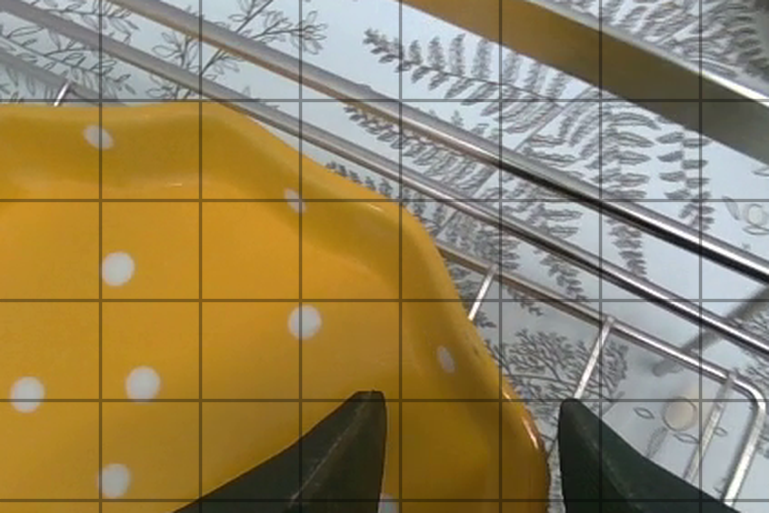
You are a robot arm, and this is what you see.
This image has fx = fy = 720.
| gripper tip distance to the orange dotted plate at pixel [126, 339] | 0.08 meters |
